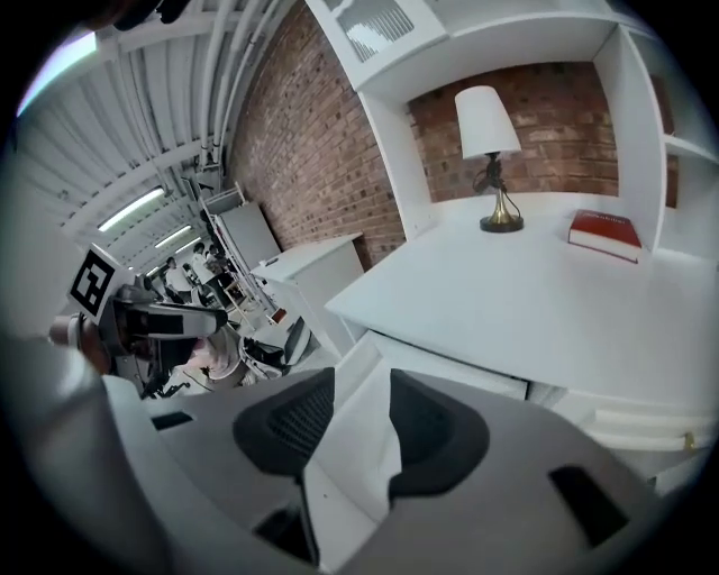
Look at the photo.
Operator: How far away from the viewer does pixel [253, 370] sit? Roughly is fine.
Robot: 105 centimetres
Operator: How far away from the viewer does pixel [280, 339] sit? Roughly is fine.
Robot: 172 centimetres
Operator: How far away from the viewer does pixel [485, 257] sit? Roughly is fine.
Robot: 30 centimetres
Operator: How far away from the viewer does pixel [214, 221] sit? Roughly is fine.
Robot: 195 centimetres
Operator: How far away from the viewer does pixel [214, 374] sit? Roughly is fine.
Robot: 87 centimetres
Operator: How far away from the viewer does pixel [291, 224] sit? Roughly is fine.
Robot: 172 centimetres
